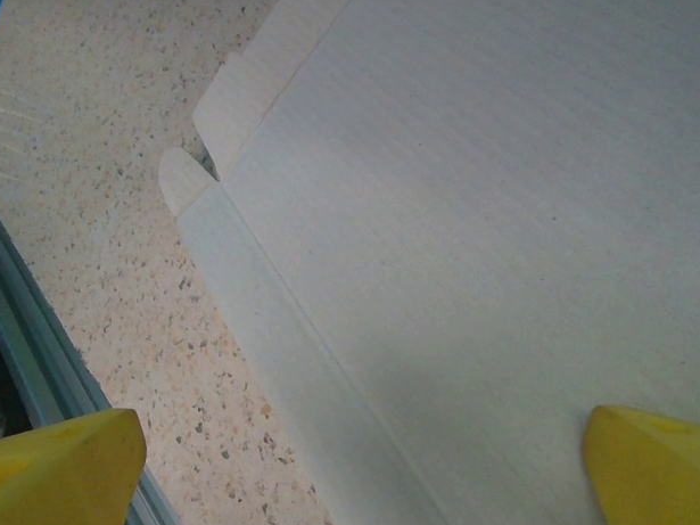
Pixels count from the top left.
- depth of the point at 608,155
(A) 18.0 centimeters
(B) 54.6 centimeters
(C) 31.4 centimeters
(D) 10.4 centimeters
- D
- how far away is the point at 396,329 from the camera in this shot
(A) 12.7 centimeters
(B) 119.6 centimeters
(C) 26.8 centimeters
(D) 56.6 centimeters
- A
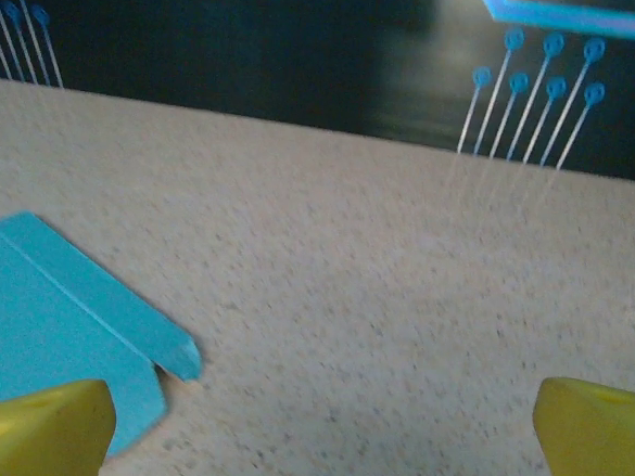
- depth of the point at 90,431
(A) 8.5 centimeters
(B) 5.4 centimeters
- A
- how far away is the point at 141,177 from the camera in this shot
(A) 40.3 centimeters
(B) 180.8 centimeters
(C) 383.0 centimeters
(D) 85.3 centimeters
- A
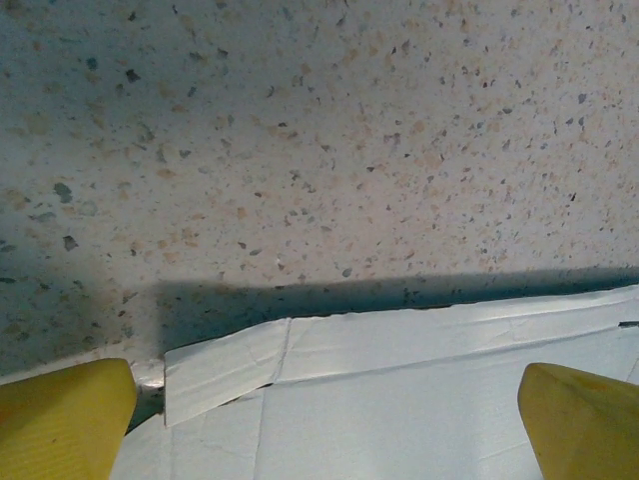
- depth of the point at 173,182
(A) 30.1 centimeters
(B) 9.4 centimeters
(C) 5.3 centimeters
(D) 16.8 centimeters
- B
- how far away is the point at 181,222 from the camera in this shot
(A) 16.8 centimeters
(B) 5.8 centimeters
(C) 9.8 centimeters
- C
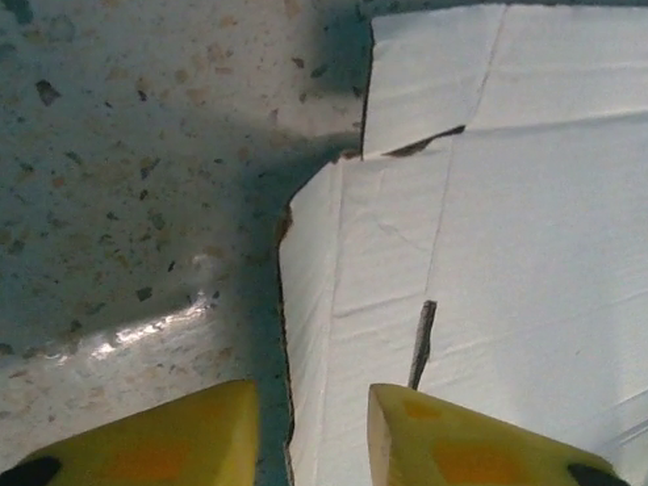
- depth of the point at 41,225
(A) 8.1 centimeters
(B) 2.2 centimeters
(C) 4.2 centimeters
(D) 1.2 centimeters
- A
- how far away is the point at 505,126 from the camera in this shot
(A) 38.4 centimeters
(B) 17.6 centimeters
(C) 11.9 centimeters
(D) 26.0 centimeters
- C
